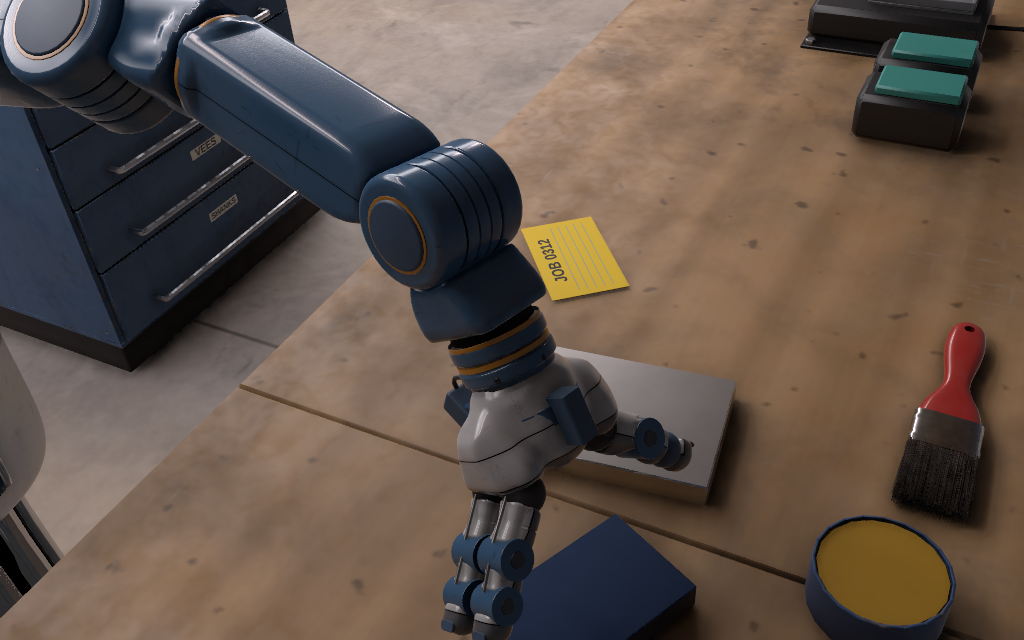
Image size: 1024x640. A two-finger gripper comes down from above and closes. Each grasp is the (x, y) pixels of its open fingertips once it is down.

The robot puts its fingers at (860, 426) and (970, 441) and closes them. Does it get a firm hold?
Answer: No

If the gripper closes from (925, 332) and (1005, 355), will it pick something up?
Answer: No

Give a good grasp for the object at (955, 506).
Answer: [[906, 401], [994, 424]]

